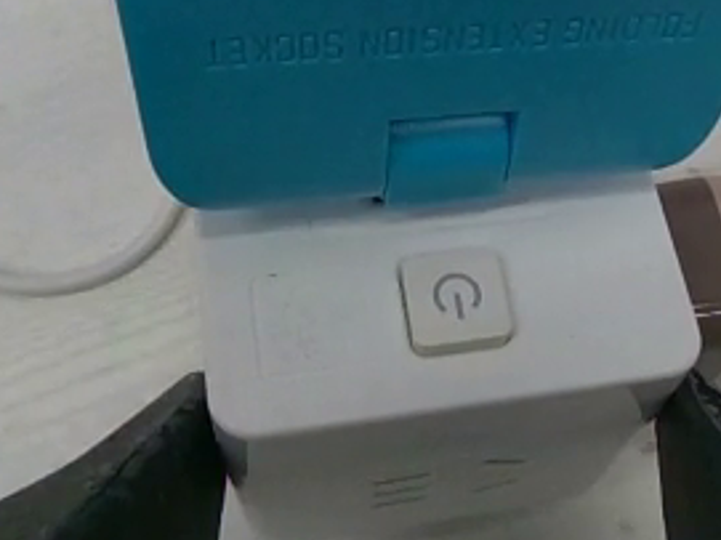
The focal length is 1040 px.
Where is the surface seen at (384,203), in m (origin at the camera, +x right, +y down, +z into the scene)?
(0.003, -0.008, 0.120)

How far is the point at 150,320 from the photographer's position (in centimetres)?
20.9

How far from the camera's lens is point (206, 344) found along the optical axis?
0.392 feet

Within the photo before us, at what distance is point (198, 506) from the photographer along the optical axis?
13.3 cm

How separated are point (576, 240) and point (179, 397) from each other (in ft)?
0.178

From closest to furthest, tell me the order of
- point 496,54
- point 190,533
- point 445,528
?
point 496,54, point 190,533, point 445,528

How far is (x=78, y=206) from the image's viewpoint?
0.214m

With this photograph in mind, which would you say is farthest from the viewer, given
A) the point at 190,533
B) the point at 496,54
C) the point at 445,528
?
the point at 445,528

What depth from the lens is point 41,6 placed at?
22.0cm

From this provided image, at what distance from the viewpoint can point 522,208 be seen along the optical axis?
12.6cm

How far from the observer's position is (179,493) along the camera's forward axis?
0.413ft

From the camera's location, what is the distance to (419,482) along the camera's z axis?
0.478 feet

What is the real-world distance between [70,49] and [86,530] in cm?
14.1

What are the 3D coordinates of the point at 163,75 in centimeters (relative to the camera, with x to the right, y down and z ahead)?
(-1.8, -1.9, 10.1)

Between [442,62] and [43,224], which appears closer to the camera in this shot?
[442,62]

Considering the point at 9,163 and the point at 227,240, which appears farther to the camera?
the point at 9,163

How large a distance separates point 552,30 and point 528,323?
3.6cm

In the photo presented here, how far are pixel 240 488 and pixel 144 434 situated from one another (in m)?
0.017

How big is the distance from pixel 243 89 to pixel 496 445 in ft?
0.191

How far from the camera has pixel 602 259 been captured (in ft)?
0.407

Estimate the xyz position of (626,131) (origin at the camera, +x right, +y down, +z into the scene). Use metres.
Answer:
(0.031, -0.016, 0.116)

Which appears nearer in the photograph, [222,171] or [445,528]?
[222,171]
